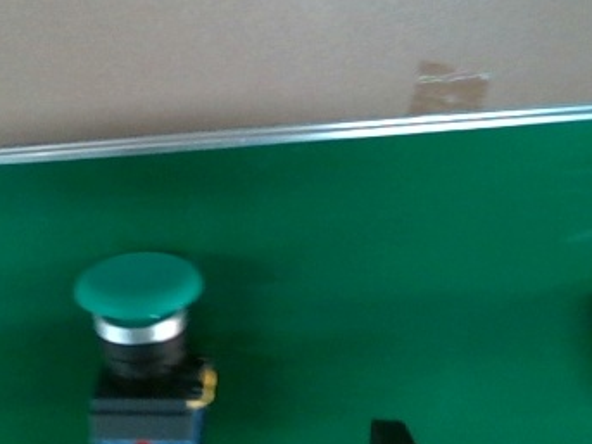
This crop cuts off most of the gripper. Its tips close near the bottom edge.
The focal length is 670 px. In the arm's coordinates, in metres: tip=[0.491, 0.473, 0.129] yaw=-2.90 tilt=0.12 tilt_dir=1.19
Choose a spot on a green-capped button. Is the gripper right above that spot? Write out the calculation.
Green-capped button: pixel (137, 287)
Spot straight below the gripper: (203, 327)
Offset right in the picture ≈ -0.020 m
Offset up in the picture ≈ 0.020 m
Picture right, in the arm's axes = (cos(yaw), sin(yaw)) = (cos(-2.90), sin(-2.90)) = (-0.971, -0.239)
Picture up, in the arm's axes = (-sin(yaw), cos(yaw)) = (0.239, -0.971)
Move = offset right × picture right + offset up × picture up = -0.020 × (-0.971, -0.239) + 0.020 × (0.239, -0.971) = (0.024, -0.015) m
Goal = tip + move = (0.491, 0.473) + (0.024, -0.015) = (0.515, 0.458) m
Length of the move = √(0.024² + (-0.015)²) = 0.028 m
Lined up (within 0.02 m)? 0.028 ≥ 0.02, so no
